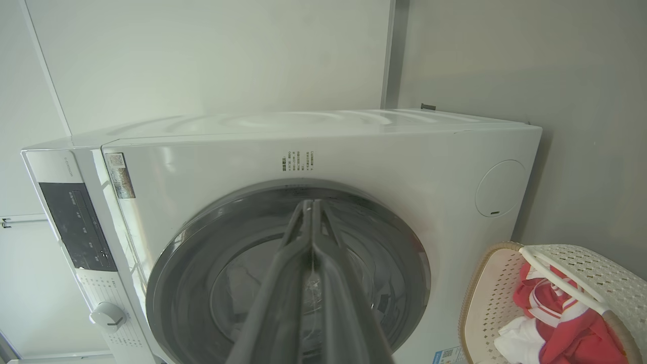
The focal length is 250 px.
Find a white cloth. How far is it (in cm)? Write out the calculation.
Location: (519, 343)
Edge pixels: (494, 339), (543, 339)
Apparent size = 543 − 494 = 49 px
Actual size ≈ 8.3 cm
Distance from the camera = focal length × actual size / apparent size = 250 × 8.3 / 49 = 42.3 cm
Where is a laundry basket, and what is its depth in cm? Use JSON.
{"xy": [481, 321], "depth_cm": 48.2}
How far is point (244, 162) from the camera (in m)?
0.364
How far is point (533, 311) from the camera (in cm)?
40.1
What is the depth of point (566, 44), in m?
0.400
